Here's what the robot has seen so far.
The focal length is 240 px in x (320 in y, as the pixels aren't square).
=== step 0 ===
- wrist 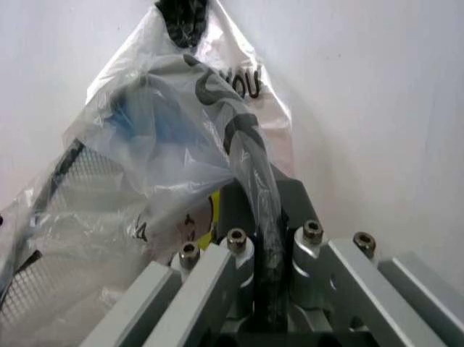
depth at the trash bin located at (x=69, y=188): 0.188 m.
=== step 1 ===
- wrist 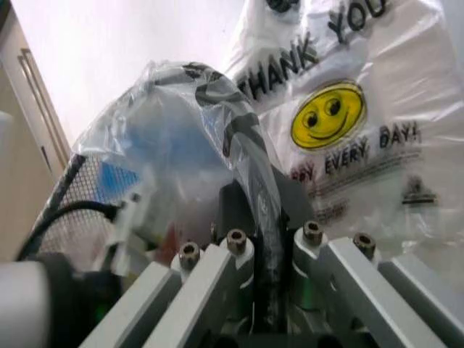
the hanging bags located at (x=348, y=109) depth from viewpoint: 0.353 m.
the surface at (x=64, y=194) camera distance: 0.190 m.
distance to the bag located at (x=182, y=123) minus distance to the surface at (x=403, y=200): -0.195 m.
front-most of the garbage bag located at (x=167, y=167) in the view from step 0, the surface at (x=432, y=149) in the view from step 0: The garbage bag located at (x=167, y=167) in the view from step 0.
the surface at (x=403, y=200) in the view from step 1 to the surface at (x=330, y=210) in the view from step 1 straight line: 0.101 m.
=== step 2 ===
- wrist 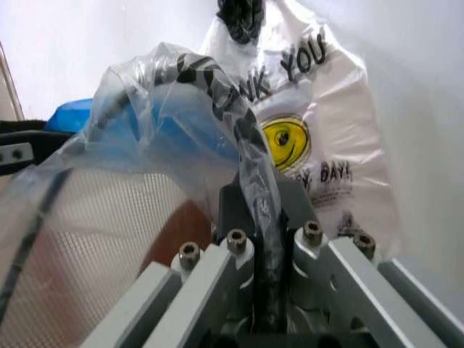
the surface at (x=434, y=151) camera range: 0.337 m.
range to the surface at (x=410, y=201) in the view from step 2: 0.358 m.
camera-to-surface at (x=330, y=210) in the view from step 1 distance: 0.391 m.
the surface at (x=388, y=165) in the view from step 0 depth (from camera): 0.398 m.
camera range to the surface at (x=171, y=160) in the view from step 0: 0.161 m.
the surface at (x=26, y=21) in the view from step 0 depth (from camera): 0.424 m.
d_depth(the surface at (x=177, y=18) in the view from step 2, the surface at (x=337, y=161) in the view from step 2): 0.118 m.
